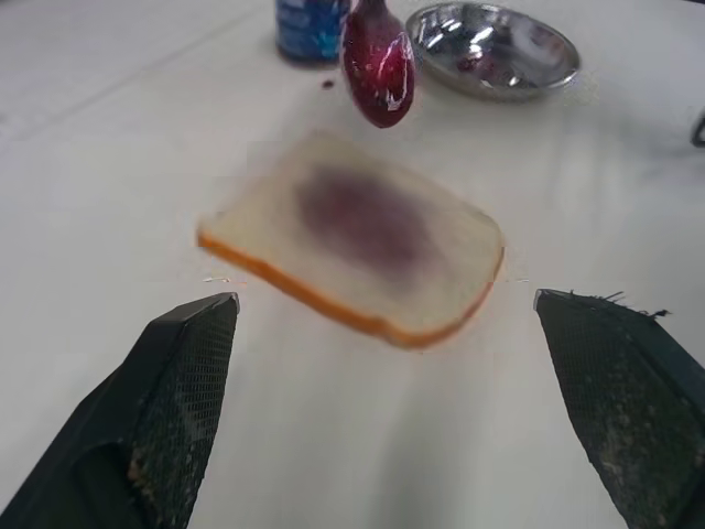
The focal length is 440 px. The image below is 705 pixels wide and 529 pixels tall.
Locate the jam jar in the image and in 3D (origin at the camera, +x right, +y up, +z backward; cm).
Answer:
[311, 27], at (-3.0, 17.6, -31.7)

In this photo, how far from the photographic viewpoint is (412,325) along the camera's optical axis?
197mm

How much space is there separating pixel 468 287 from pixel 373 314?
0.053 metres

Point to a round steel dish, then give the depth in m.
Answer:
(492, 50), 0.377 m

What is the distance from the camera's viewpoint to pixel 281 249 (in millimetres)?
216

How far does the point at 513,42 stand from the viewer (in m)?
0.381

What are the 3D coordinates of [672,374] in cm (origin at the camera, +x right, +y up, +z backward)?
(4.6, -1.5, -6.2)

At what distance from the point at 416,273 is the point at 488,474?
0.306 ft

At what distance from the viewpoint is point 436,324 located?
0.200m

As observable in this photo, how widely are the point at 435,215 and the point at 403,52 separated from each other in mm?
100

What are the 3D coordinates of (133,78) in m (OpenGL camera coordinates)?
(-0.153, 0.133, -0.304)

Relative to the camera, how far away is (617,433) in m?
0.073

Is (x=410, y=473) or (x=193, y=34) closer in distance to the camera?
(x=410, y=473)

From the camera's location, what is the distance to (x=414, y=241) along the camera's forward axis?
0.227 m

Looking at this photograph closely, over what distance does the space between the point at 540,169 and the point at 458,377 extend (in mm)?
170

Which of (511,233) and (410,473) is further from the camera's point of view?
(511,233)

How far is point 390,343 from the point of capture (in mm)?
195

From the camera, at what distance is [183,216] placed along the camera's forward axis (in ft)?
0.742

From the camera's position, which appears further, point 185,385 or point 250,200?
point 250,200
